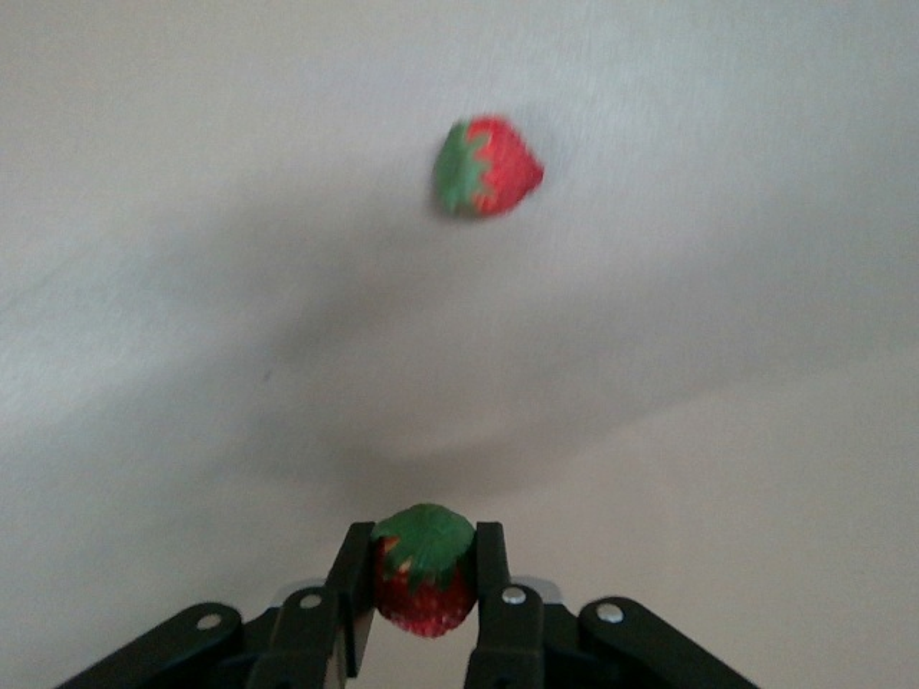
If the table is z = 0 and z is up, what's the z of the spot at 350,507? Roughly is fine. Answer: 0 mm
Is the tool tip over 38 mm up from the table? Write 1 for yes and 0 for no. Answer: 1
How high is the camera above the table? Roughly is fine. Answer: 213 mm
